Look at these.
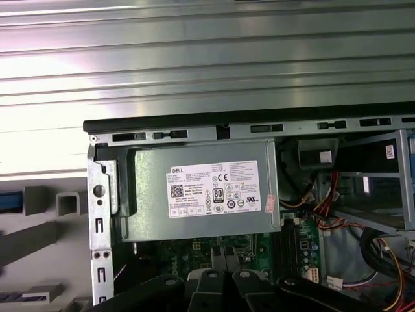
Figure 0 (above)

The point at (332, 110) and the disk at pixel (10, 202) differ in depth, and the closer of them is the point at (332, 110).
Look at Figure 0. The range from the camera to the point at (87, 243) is 362 mm.
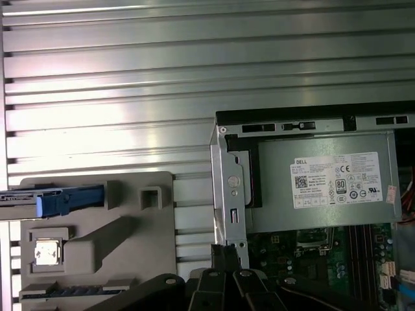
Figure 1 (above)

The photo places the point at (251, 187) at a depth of 204 mm.
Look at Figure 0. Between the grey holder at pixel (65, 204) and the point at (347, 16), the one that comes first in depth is the grey holder at pixel (65, 204).
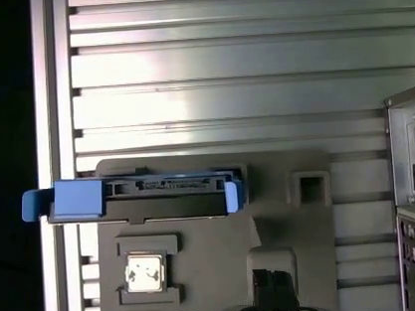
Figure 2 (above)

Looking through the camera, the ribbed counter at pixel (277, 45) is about 372 mm away.
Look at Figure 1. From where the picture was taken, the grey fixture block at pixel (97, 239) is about 237 mm away.
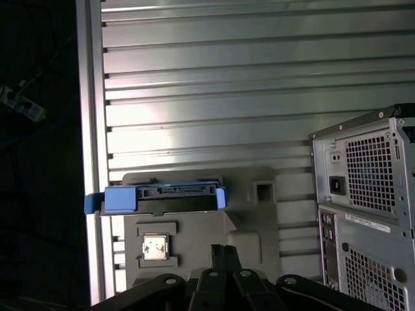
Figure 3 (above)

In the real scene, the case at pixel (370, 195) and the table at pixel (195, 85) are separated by 266 mm, point to point.
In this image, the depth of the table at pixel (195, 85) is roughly 381 mm.
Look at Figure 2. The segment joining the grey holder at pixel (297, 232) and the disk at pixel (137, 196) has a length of 192 mm.
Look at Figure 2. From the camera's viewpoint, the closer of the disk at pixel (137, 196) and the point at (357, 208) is the disk at pixel (137, 196).
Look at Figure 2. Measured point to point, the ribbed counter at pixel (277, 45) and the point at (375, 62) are 97 mm apart.
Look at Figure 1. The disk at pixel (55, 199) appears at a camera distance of 220 mm.
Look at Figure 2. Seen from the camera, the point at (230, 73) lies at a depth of 376 mm.
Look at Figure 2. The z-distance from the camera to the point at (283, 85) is 371 mm.
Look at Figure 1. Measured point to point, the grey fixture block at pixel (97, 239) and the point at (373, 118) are 265 mm apart.
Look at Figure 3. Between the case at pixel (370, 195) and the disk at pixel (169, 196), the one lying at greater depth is the case.
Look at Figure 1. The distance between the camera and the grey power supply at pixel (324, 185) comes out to 217 mm.
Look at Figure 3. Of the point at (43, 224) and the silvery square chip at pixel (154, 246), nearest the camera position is the silvery square chip at pixel (154, 246).
